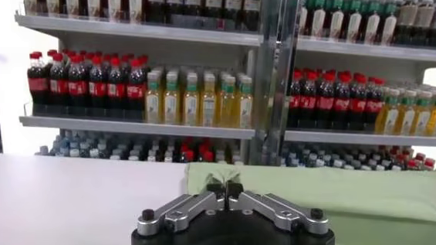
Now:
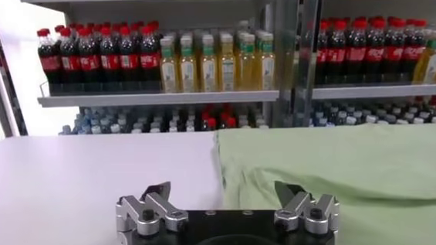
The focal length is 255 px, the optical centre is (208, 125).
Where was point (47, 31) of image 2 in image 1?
[39, 54]
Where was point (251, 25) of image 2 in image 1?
[234, 68]
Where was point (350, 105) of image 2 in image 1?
[321, 148]
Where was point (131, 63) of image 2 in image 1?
[117, 92]
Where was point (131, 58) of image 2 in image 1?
[118, 87]
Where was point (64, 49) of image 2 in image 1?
[54, 72]
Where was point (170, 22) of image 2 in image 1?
[158, 58]
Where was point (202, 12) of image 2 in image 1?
[190, 51]
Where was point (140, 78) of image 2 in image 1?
[124, 107]
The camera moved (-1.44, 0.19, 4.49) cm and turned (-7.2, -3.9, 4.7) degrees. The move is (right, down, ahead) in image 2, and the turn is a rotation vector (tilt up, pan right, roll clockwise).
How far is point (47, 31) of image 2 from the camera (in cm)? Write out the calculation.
In image 1: (39, 54)
Lens distortion: small
Without the rotation = (39, 54) rotated by (7.2, 3.9, -4.7) degrees = (50, 36)
Parallax in y = 36 − 31 = 5 px, too small to triangulate
Depth by eye ≈ 90.7 cm
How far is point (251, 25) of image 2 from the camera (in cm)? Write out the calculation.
In image 1: (234, 68)
Lens distortion: small
Without the rotation = (234, 68) rotated by (7.2, 3.9, -4.7) degrees = (247, 30)
Parallax in y = 30 − 25 = 5 px, too small to triangulate
Depth by eye ≈ 119.1 cm
